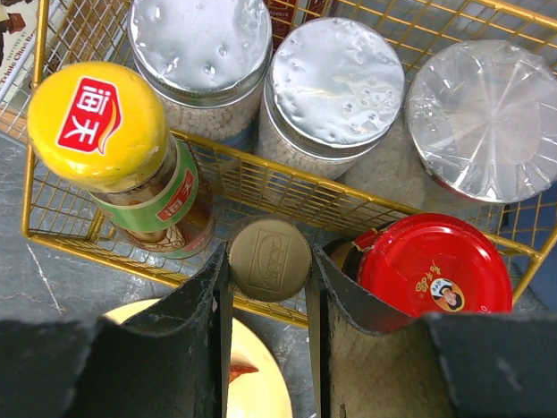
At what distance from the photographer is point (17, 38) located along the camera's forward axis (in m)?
0.259

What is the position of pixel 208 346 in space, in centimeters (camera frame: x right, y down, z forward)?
(-1.8, 3.5, 8.8)

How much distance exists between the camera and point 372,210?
18.3cm

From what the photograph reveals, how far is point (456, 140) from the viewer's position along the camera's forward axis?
5.33 inches

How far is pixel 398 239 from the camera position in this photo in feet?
0.472

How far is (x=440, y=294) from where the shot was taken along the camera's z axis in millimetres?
142

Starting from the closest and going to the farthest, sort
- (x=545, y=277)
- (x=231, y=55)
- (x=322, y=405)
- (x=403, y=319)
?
(x=403, y=319) → (x=322, y=405) → (x=231, y=55) → (x=545, y=277)

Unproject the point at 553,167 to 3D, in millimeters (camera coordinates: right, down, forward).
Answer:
(108, -16, 136)

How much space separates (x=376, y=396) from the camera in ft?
0.198

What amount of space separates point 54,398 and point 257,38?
136 millimetres

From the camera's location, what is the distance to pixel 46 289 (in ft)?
0.950

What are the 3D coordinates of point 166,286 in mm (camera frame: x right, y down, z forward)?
(-96, 67, 299)

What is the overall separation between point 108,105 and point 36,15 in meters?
0.260

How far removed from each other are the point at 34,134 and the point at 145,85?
29 mm

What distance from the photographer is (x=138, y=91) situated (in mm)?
88

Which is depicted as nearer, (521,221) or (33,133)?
(33,133)

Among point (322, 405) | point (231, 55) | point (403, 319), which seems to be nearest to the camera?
point (403, 319)

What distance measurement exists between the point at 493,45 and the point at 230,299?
0.480ft

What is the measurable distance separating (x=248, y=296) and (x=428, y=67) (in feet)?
0.370

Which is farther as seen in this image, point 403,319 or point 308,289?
point 308,289

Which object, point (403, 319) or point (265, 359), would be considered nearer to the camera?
point (403, 319)

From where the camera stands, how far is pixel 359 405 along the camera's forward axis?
70mm

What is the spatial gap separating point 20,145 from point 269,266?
0.985 feet
